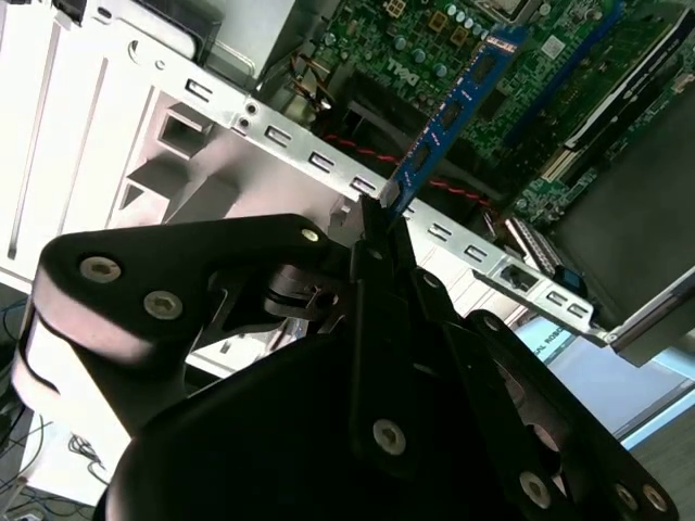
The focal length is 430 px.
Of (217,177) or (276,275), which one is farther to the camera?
(217,177)

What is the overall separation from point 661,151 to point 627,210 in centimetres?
4.7

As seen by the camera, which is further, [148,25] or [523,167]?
[523,167]

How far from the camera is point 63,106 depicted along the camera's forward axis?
0.35 meters

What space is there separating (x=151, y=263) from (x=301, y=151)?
0.398 feet

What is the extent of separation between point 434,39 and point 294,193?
16.5 cm

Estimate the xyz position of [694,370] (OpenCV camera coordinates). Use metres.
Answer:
(0.357, 0.116, 0.435)

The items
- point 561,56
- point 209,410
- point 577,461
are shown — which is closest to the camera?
point 209,410

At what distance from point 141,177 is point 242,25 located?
0.21m

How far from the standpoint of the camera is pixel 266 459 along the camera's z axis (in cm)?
6.1

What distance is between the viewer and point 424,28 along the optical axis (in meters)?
0.30

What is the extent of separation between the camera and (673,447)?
73.32 inches

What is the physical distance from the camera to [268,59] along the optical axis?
19.0cm

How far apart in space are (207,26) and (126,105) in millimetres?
218

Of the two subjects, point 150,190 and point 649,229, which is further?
point 150,190

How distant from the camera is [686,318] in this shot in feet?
0.75

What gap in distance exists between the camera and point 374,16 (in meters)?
0.30

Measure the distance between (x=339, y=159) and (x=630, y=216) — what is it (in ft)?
0.76

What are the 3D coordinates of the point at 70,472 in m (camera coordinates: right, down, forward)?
(-1.200, 0.938, 1.849)

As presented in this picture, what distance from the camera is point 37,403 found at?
8.5 centimetres

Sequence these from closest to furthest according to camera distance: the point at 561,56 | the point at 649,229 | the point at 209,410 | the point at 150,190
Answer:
the point at 209,410, the point at 649,229, the point at 561,56, the point at 150,190

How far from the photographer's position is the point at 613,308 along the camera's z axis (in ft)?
0.91

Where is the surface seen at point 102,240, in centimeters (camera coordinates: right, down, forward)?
(-4.6, -0.3, 8.0)
